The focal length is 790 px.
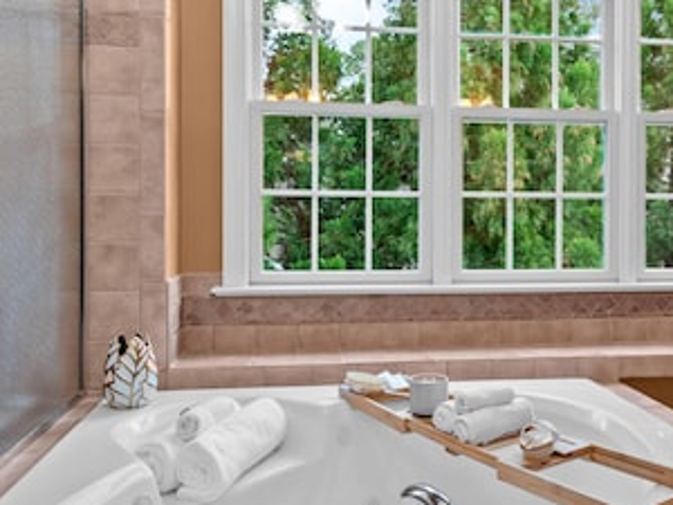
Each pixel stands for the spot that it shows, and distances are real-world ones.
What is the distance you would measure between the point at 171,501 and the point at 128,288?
898 millimetres

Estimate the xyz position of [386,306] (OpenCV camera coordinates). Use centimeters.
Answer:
(19, 20, 293)

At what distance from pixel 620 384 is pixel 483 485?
0.84 meters

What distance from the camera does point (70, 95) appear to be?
2.38 meters

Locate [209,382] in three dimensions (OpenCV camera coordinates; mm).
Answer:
(-391, 409, 2560)

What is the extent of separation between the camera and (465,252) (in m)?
3.05

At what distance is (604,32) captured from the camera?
9.98ft

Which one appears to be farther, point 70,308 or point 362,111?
point 362,111

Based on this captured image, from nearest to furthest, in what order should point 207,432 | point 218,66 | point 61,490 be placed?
point 61,490 < point 207,432 < point 218,66

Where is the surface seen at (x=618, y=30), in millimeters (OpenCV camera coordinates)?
(1118, -879, 3006)

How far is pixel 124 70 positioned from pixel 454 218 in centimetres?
128

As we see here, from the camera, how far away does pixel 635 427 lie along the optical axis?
6.40ft

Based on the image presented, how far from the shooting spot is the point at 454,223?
2995mm

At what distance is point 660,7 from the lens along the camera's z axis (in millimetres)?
3070

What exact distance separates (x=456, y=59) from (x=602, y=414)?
1.51 metres

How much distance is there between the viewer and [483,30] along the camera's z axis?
119 inches

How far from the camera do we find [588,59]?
10.0 ft

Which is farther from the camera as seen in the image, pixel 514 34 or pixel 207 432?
pixel 514 34

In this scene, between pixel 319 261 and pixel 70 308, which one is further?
pixel 319 261

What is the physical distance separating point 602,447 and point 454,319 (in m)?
1.16

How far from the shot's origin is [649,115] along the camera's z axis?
10.00 ft

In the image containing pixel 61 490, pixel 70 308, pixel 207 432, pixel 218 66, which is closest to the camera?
pixel 61 490

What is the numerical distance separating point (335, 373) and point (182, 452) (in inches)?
32.2
